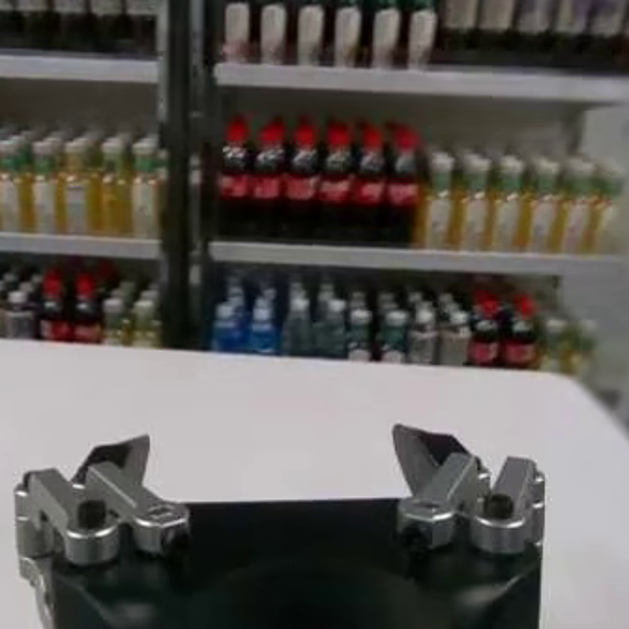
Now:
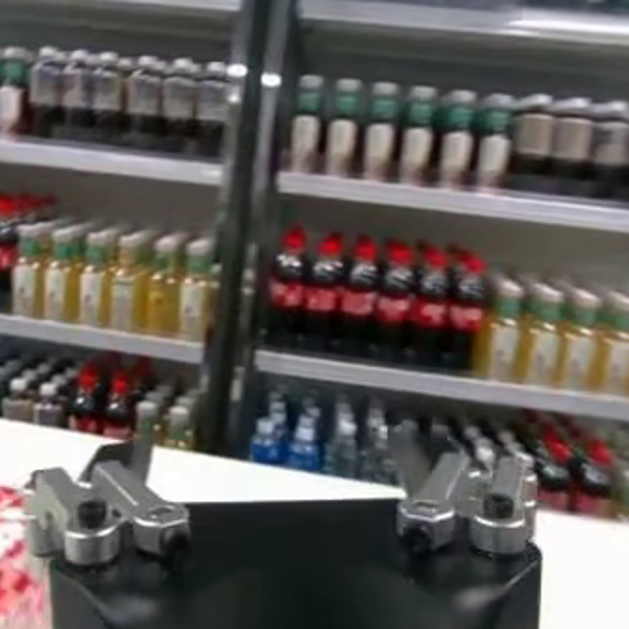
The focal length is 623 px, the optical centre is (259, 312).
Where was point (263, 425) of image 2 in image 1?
[223, 310]
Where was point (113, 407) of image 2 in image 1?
[81, 307]
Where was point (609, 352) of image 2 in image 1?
[532, 214]
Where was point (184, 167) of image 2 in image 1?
[119, 66]
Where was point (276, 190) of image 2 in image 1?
[213, 83]
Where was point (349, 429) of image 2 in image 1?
[302, 305]
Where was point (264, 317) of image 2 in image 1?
[215, 209]
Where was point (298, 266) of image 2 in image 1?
[242, 157]
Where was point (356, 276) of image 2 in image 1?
[298, 162]
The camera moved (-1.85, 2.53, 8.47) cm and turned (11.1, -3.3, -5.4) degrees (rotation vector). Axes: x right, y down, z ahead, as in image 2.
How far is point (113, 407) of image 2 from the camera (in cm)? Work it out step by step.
In image 1: (81, 307)
Lens distortion: small
With the camera's turn undone = (81, 307) rotated by (-11.1, 3.3, 5.4) degrees = (113, 413)
Disparity in y = 413 - 407 = 6 px, too small to triangulate
Depth by eye ≈ 128.9 cm
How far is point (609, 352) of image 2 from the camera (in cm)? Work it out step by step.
In image 1: (532, 214)
Lens distortion: small
With the camera's turn undone = (532, 214) rotated by (-11.1, 3.3, 5.4) degrees = (576, 363)
Disparity in x = 576 - 609 = -33 px
Pixels from centre = 576 - 259 = 317 px
Depth = (focal length · move right - pixels from centre · move ahead) / disparity = (623 · (-1.85) - 317 · 8.47) / (-33) = (-1152.55 - 2684.99) / (-33) = -3837.54 / (-33) = 116.3 cm
